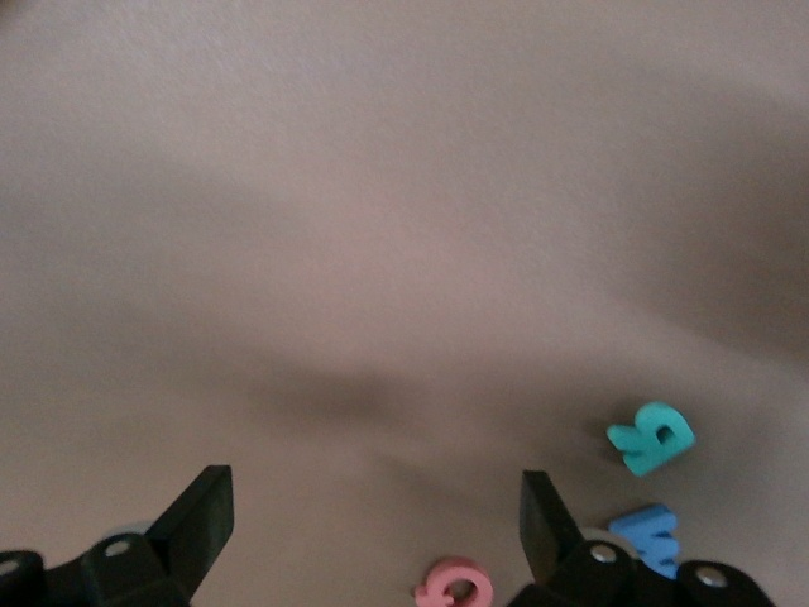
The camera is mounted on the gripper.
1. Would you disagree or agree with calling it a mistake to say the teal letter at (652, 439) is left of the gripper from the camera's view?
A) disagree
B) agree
B) agree
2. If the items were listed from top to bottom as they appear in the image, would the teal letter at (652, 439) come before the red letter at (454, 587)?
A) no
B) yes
B) yes
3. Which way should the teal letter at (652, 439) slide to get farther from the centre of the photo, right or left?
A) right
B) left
A) right
